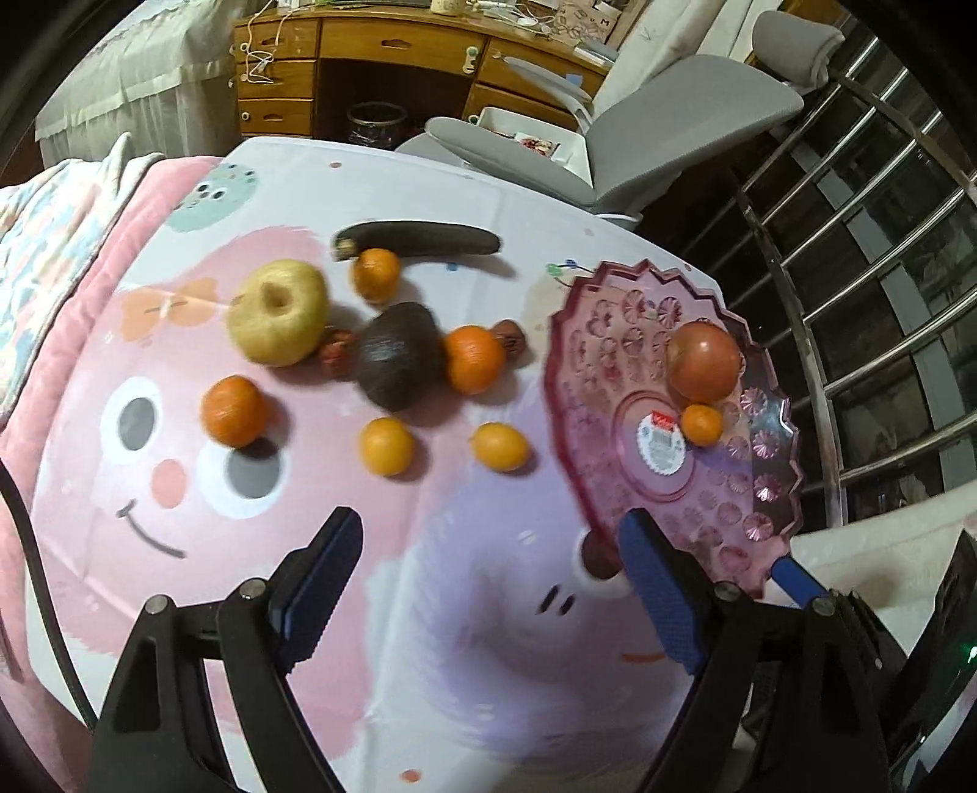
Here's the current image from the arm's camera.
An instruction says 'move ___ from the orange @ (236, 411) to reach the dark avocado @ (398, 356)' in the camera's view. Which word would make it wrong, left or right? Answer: Left
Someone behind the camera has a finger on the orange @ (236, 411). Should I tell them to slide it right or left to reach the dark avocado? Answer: Right
